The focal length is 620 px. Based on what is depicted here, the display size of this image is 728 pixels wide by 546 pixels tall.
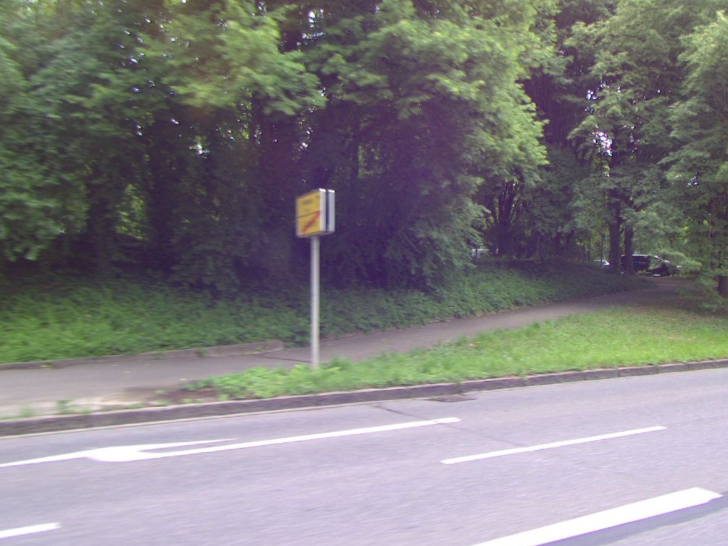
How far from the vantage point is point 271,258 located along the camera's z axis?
51.6 ft

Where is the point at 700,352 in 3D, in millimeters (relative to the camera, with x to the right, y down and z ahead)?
(6918, 1562, 12327)

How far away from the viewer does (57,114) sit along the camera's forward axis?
1116 centimetres

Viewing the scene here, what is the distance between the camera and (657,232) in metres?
17.8

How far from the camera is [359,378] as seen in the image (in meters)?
8.75

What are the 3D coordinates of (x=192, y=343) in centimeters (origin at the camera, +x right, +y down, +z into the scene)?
(-330, 132, 1201)

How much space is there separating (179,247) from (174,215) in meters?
0.73

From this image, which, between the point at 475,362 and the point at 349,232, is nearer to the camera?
the point at 475,362

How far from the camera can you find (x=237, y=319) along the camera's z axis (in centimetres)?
1375

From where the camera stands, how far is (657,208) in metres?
18.2

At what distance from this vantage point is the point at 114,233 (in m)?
16.6

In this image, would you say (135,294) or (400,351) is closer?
(400,351)

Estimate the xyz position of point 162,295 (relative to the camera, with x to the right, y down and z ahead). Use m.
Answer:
(-4.43, 0.47, 13.82)

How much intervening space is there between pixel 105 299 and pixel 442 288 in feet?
30.7

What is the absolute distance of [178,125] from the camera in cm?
1271

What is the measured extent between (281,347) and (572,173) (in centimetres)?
1468

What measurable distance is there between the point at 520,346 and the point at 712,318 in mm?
9576

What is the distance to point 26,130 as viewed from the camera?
11.1 m

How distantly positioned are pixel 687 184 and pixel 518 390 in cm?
1286

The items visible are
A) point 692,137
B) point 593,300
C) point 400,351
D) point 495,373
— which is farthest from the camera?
point 593,300

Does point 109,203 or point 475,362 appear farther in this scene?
point 109,203

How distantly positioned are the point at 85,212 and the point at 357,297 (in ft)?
24.2

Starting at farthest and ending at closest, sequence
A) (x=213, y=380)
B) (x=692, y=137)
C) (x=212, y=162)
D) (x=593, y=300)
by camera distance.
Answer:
(x=593, y=300) → (x=692, y=137) → (x=212, y=162) → (x=213, y=380)
